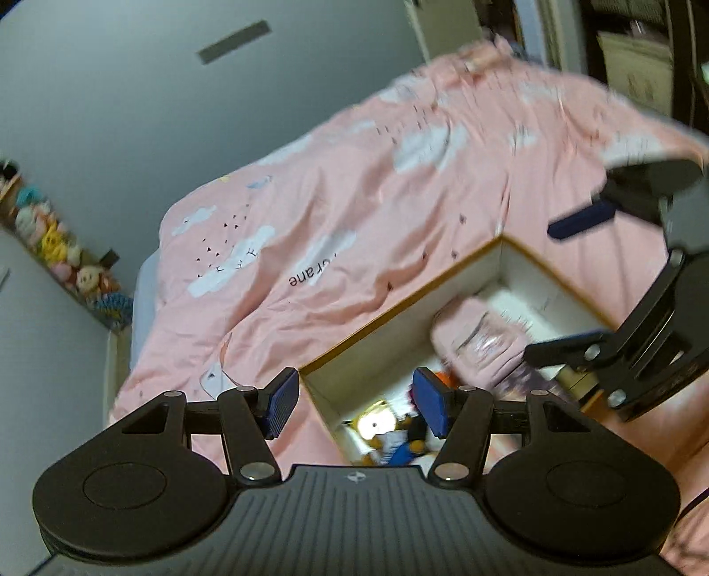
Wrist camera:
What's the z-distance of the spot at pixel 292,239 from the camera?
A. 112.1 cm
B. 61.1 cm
B

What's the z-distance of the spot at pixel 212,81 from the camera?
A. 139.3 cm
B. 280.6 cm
A

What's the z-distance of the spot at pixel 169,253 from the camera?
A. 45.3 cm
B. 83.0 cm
B

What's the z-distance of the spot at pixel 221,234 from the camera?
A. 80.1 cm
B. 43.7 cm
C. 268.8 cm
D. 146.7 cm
A

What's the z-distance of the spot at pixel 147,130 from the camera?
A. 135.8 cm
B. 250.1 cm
A

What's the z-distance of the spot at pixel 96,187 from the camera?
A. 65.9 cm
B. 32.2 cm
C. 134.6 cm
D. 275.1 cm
C

